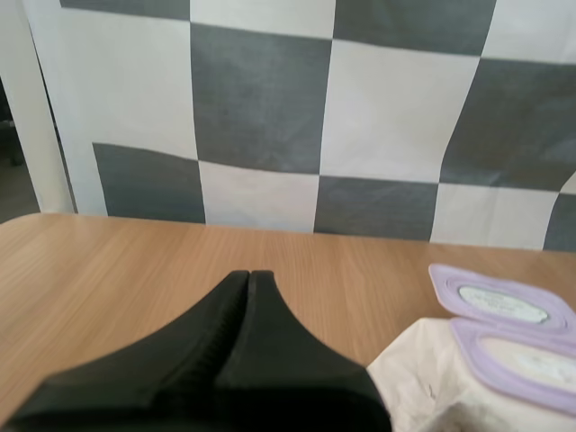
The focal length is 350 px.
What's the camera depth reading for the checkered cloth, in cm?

40.5

